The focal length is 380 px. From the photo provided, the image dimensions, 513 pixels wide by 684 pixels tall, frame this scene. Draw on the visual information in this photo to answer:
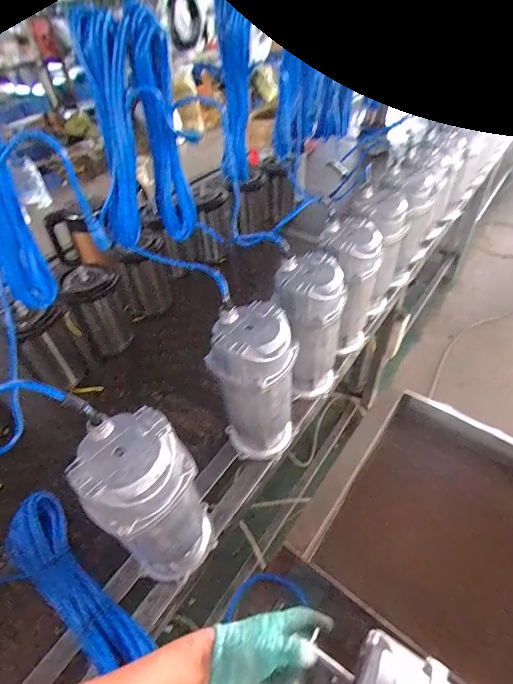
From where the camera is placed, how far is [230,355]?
1.792ft

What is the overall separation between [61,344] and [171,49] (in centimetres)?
89.9

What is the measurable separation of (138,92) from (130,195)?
0.166 metres

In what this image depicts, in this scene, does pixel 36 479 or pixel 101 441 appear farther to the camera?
pixel 36 479

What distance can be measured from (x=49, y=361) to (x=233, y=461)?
49.2 centimetres

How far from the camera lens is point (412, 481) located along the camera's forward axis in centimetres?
82.1

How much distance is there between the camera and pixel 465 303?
2178mm

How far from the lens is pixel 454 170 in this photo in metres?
1.127

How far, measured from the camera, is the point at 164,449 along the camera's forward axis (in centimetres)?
44.2

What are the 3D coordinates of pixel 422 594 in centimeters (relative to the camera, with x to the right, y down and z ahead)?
(33.3, 50.8, 75.8)

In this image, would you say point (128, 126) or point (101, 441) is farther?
point (128, 126)

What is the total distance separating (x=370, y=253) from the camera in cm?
74.7

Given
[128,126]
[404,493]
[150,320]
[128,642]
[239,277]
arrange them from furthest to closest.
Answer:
[239,277], [150,320], [404,493], [128,126], [128,642]

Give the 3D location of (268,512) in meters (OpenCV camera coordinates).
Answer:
(0.043, 0.592, 1.297)

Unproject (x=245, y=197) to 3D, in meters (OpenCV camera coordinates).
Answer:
(-0.039, -0.481, 1.259)

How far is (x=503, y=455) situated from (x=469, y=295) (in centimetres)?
171.0

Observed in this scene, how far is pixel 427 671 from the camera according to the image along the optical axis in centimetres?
43.0

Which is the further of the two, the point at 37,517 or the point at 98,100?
the point at 37,517

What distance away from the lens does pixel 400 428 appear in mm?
837

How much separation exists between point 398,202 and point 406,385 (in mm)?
1235

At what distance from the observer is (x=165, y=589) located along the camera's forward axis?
0.588m

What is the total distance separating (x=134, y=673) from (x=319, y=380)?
22.89 inches

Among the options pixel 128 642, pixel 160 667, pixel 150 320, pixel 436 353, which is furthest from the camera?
pixel 436 353
